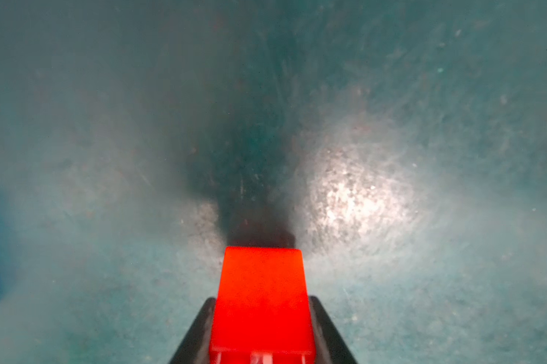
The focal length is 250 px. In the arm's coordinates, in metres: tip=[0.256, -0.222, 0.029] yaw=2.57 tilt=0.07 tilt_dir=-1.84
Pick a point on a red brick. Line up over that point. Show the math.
Red brick: at (261, 275)
Spot straight below the gripper: (261, 317)
Error right in the picture: about -0.001 m
Error up in the picture: about 0.016 m
Picture right, in the arm's axes = (cos(yaw), sin(yaw)) = (cos(2.57), sin(2.57)) = (-0.841, 0.541)
Picture up, in the arm's axes = (-sin(yaw), cos(yaw)) = (-0.541, -0.841)
Move = error right * picture right + error up * picture up = -0.001 * (-0.841, 0.541) + 0.016 * (-0.541, -0.841) = (-0.008, -0.014) m
Goal = tip + move = (0.256, -0.222) + (-0.008, -0.014) = (0.248, -0.236) m
Distance to move = sqrt((-0.008)^2 + (-0.014)^2) = 0.016 m
Lined up already (within 0.02 m)? 0.016 < 0.02, so yes
